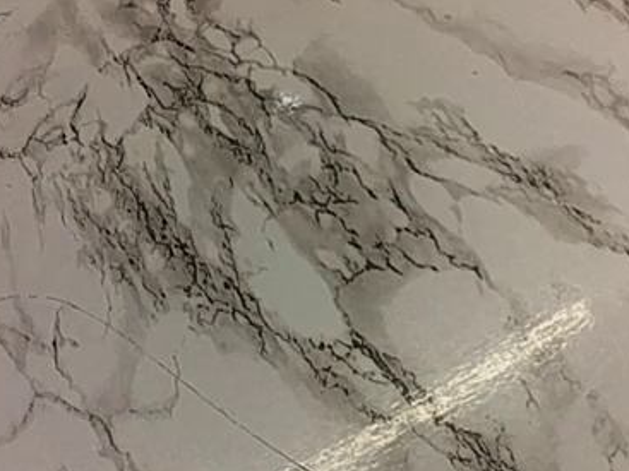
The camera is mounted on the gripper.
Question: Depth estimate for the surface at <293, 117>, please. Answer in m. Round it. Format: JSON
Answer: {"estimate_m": 0.25}

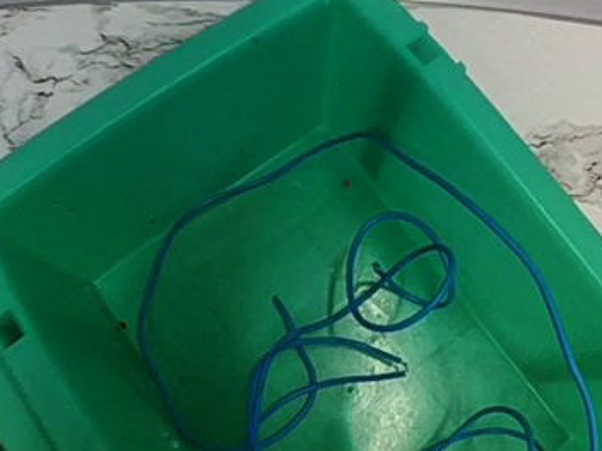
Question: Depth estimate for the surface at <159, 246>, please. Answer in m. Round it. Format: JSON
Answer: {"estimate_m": 0.19}

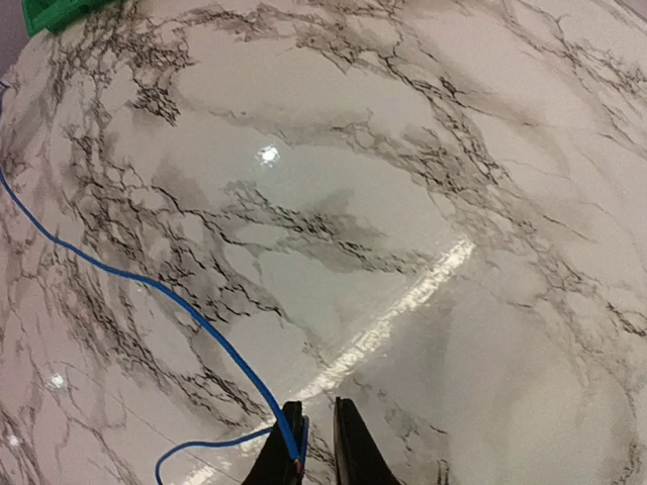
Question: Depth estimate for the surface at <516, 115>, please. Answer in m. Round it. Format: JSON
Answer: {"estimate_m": 0.16}

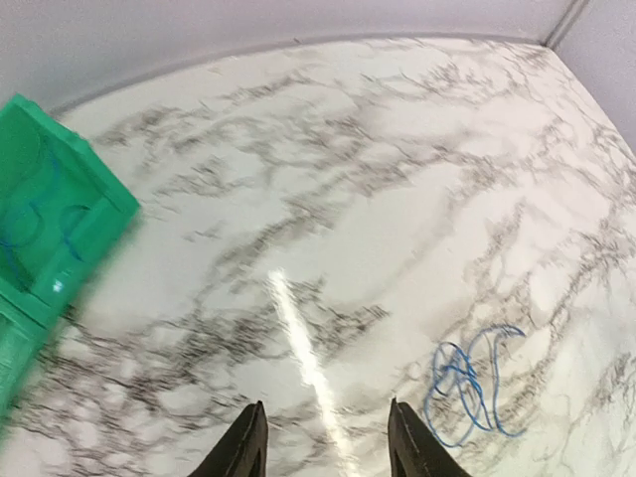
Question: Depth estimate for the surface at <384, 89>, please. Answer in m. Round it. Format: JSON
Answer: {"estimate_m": 0.34}

